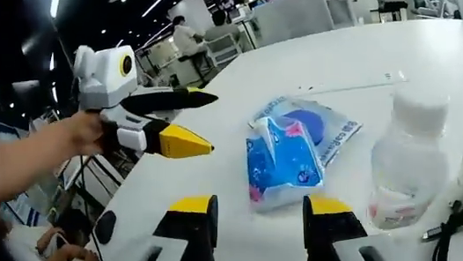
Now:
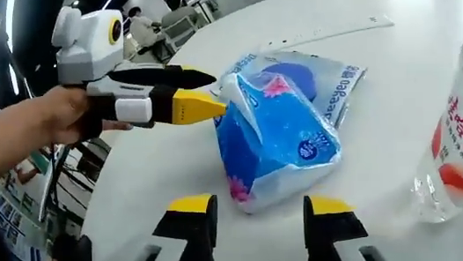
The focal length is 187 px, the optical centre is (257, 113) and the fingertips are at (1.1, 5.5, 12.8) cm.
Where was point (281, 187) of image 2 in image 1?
[282, 197]
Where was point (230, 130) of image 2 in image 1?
[256, 154]
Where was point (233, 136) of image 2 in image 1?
[258, 158]
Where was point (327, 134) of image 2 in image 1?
[317, 169]
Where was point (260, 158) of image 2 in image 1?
[272, 175]
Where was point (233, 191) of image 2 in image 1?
[252, 193]
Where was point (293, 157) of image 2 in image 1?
[293, 180]
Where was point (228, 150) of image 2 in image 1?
[253, 165]
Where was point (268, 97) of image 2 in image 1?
[287, 136]
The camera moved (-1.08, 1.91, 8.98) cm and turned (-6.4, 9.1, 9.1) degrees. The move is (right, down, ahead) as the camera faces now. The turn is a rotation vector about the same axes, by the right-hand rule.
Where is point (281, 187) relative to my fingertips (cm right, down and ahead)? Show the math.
In image 1: (282, 197)
Lens distortion: too large to triangulate
Estimated depth: about 14.3 cm
Right of the camera: about 2.0 cm
Down from the camera: about 6.1 cm
From the fingertips = (right, down, depth) - fingertips = (2.0, 6.1, 14.3) - (1.1, 5.5, 12.8) = (0.9, 0.6, 1.5) cm
Would the fingertips close on that exact spot? no
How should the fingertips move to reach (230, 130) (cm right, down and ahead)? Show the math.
In image 1: (256, 154)
Lens distortion: small
With the camera's turn undone = (256, 154) rotated by (6.4, -9.1, -9.1) degrees = (231, 135)
Shift in y = 135 - 130 = 5 px, too small to triangulate
Estimated depth: about 17.8 cm
Right of the camera = (x - centre x) * depth / focal length = (230 - 257) * 17.8 / 187 = -2.6 cm
Down from the camera = (y - centre y) * depth / focal length = (130 - 113) * 17.8 / 187 = 1.6 cm
From the fingertips = (right, down, depth) - fingertips = (-2.6, 1.6, 17.8) - (1.1, 5.5, 12.8) = (-3.7, -3.9, 5.0) cm
Would the fingertips close on that exact spot? no
